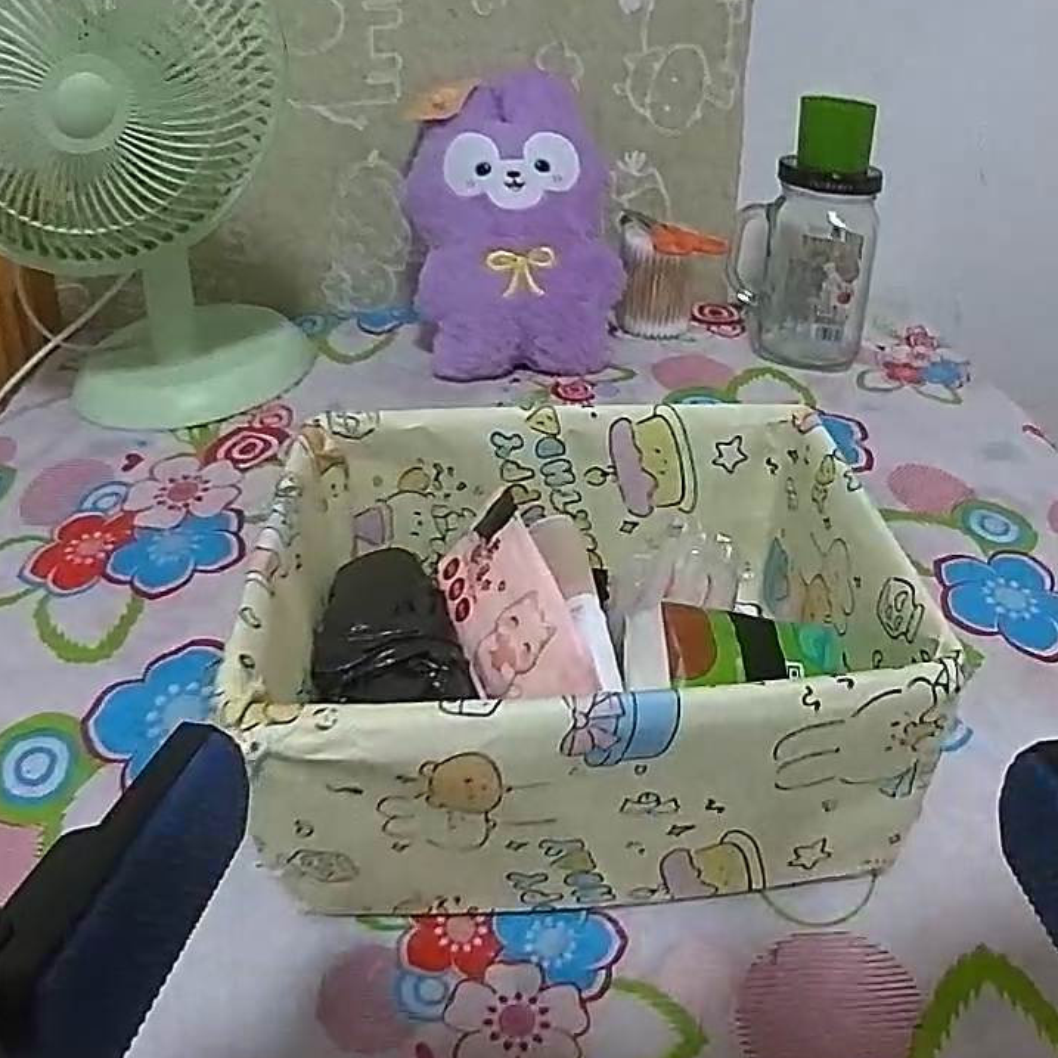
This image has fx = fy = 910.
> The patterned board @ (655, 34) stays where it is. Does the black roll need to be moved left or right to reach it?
Right
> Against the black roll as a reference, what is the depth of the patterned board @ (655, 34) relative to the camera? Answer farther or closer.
Farther
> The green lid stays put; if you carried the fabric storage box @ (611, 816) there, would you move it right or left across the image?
Right
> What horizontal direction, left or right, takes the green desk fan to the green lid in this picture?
Right
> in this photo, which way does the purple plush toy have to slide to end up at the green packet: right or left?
Right
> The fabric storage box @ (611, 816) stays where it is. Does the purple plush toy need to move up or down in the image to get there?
Down
